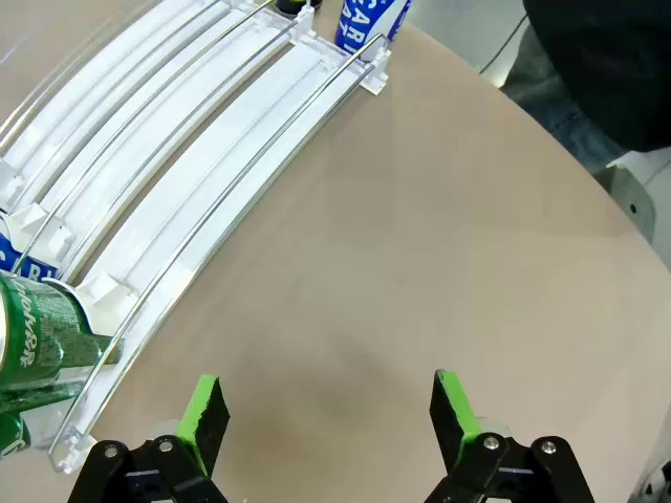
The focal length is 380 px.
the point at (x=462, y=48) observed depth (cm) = 148.4
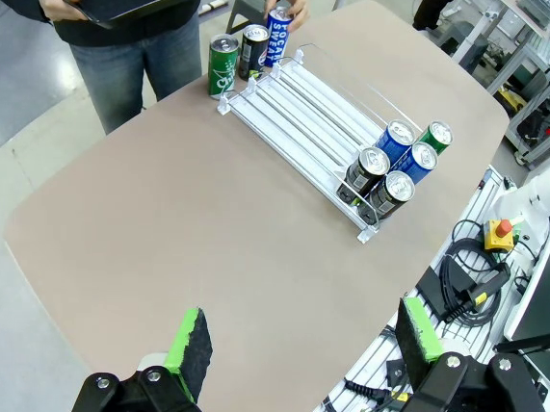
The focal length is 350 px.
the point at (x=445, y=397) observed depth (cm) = 7.6
